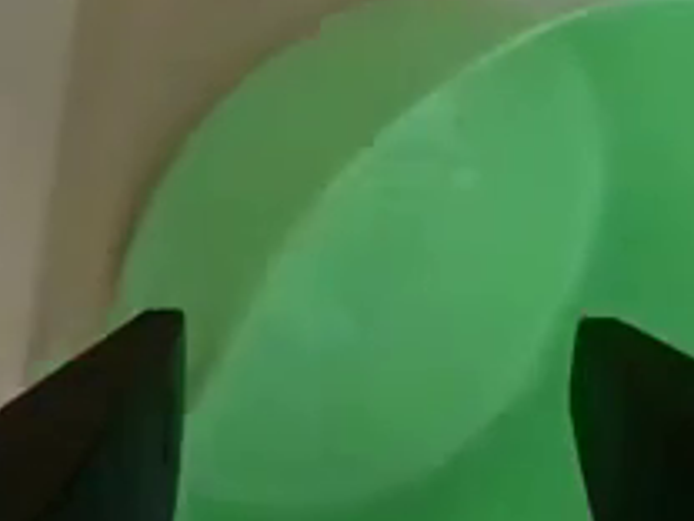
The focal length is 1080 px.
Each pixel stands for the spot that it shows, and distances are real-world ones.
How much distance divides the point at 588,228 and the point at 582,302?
1.4 cm

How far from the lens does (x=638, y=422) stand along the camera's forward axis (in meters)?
0.092

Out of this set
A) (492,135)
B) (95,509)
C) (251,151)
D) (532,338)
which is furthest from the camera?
(532,338)

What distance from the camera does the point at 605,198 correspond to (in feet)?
0.618

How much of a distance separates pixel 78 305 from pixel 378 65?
54 mm

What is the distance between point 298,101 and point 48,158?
0.033 m

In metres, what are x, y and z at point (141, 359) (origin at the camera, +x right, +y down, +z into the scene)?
(-0.018, 0.008, 0.092)

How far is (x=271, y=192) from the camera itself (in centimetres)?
12.4

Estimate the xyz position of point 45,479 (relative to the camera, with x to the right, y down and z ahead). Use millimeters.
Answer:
(-19, 14, 69)

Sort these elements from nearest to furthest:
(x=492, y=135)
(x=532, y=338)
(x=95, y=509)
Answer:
1. (x=95, y=509)
2. (x=492, y=135)
3. (x=532, y=338)

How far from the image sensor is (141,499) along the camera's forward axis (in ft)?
0.283

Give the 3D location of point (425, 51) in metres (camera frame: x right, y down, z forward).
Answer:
(0.009, -0.024, 0.126)

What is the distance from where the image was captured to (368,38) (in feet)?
0.452

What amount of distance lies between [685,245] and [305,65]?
7.8 cm

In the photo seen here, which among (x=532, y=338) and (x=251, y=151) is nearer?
(x=251, y=151)

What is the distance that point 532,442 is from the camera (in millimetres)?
195

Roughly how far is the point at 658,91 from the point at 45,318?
0.323ft

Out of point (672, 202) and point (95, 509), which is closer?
point (95, 509)

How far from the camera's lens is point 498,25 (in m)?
0.124

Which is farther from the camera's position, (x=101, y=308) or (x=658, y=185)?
(x=658, y=185)

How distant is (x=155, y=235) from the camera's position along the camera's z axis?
0.144 metres

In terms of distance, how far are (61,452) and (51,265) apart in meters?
0.074

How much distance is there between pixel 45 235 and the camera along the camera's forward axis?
0.460ft
